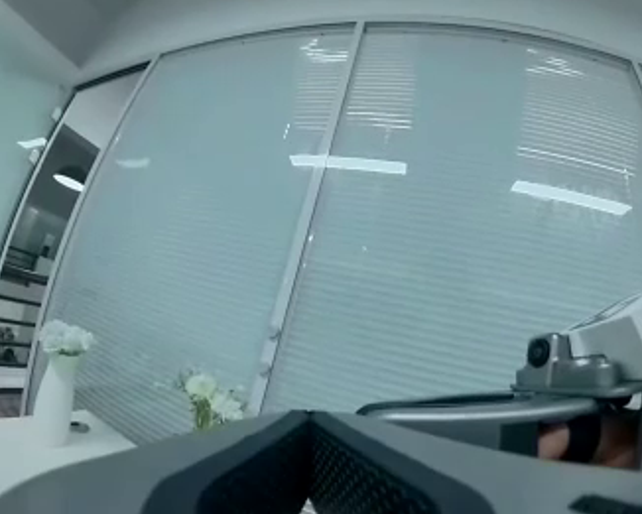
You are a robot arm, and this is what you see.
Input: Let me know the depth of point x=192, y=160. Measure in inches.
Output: 39.6 inches
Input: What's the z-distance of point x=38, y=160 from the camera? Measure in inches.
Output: 57.1 inches
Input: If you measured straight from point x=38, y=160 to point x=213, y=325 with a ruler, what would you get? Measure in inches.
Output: 74.5 inches
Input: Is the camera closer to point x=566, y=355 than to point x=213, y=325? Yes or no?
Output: Yes
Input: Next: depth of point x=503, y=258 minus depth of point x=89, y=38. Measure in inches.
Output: -36.1 inches
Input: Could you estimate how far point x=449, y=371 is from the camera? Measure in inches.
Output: 24.7 inches
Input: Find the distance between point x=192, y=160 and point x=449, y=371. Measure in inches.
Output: 41.5 inches
